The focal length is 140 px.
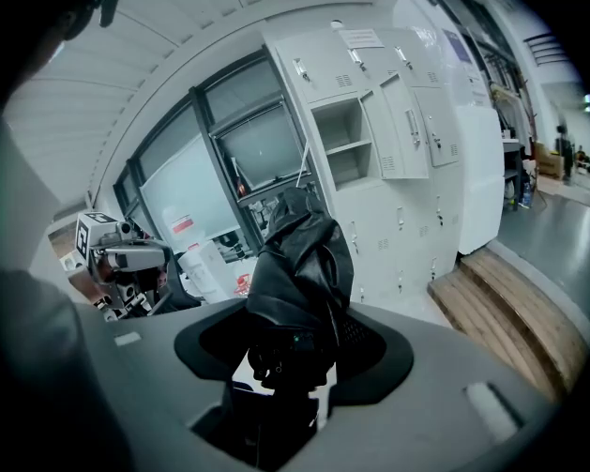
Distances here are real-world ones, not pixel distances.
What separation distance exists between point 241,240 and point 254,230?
28.0 cm

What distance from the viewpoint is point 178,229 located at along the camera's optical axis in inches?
41.98

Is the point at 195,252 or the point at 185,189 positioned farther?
the point at 185,189

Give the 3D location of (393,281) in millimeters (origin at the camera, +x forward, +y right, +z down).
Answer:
(848, 682, 315)

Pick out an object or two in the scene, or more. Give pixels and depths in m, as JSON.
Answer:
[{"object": "umbrella", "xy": [299, 269], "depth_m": 0.092}]

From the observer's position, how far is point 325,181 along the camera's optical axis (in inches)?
27.25

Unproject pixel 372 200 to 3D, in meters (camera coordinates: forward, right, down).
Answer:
(0.666, 0.402, -0.183)

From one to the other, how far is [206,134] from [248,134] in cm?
44.4

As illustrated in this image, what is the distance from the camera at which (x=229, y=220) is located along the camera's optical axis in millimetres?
1596

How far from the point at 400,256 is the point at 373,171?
54.8cm

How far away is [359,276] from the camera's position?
0.853 m

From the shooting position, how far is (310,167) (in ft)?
4.029

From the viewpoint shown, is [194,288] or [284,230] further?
[194,288]

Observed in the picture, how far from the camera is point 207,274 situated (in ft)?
3.838

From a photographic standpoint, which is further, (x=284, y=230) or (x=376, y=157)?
(x=376, y=157)

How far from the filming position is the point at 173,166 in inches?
55.64

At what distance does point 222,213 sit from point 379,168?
1606 mm

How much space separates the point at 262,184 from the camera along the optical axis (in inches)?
65.80
